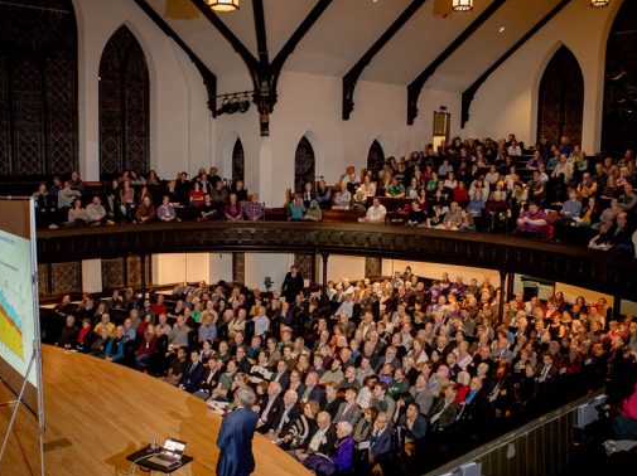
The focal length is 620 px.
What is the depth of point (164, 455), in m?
5.250
